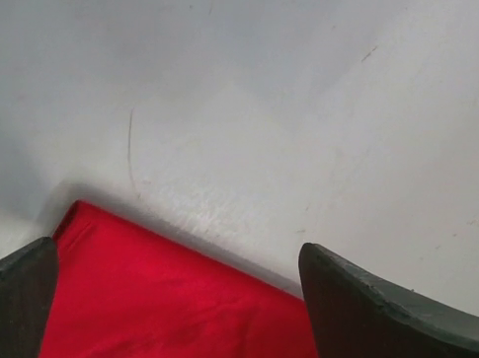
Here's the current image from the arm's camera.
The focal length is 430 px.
The Euclidean distance from the gripper fingertips to the red cloth at x=179, y=356 is 0.101m.
